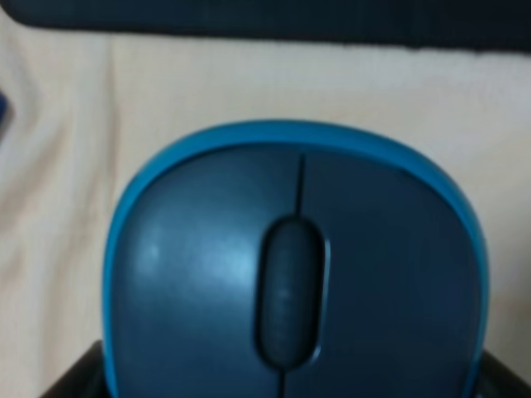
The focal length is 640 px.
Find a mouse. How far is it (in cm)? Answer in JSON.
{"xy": [296, 306], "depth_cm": 9.2}
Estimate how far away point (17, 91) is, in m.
0.295
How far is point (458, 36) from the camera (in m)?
0.256
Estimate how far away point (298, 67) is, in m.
0.271
